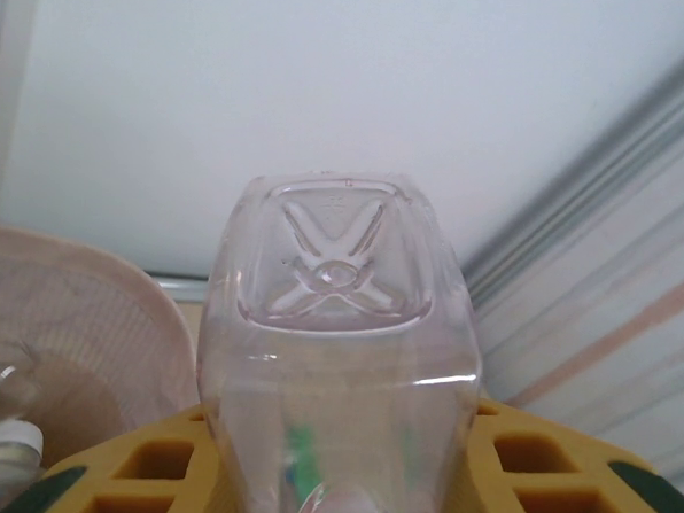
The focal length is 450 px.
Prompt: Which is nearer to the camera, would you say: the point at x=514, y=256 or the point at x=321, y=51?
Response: the point at x=321, y=51

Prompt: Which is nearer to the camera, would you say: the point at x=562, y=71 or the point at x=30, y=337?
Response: the point at x=30, y=337

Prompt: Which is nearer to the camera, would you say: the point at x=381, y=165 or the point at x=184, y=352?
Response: the point at x=184, y=352

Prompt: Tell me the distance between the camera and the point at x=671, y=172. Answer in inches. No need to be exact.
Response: 31 inches

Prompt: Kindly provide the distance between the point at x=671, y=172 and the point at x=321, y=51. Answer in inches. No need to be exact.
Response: 27 inches

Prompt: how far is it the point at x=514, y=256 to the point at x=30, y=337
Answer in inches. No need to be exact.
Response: 36 inches

